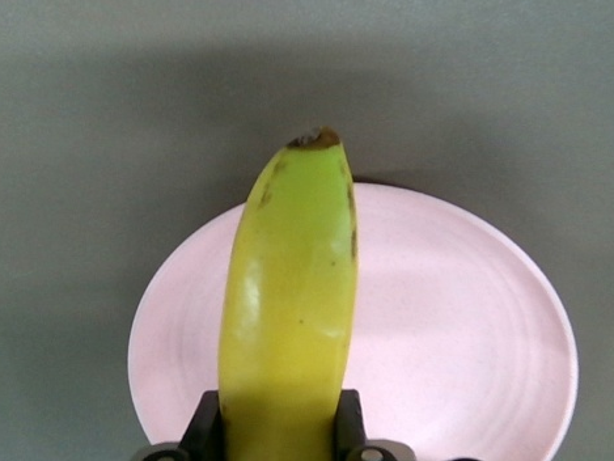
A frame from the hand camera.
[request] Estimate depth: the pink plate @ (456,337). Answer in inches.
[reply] 9
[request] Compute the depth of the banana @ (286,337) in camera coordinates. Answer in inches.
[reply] 5
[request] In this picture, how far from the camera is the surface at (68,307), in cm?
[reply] 25
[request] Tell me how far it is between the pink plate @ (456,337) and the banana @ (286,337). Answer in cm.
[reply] 13
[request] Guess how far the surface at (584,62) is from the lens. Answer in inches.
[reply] 7
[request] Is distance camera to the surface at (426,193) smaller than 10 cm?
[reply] nope
